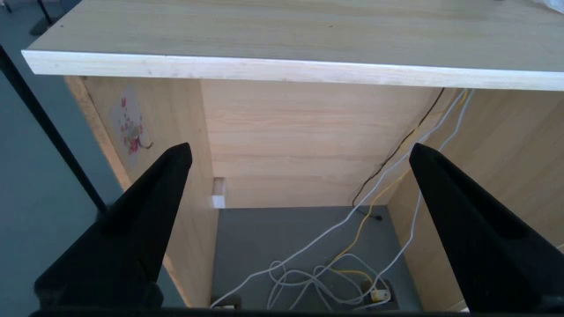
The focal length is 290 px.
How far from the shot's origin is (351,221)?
1191mm

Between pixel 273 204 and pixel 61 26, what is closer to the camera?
pixel 61 26

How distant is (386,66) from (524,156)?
0.638 m

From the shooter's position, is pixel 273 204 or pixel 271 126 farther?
pixel 273 204

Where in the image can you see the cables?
(308, 273)

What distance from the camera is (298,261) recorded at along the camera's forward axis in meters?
1.084

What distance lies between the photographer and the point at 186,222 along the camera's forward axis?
2.086 ft

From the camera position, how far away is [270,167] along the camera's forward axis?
1030 millimetres

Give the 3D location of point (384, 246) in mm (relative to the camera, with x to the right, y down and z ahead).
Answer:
(403, 308, 1143)

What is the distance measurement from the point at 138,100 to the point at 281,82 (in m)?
0.480

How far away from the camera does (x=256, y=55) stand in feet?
0.746

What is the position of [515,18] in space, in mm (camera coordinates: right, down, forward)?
(265, -172, 327)

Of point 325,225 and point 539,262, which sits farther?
point 325,225

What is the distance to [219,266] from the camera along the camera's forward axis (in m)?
1.049

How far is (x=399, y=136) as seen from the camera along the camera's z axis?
3.164ft

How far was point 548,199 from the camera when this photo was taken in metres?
0.607

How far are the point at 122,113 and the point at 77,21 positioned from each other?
0.099 meters

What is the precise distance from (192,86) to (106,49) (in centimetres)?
47.2
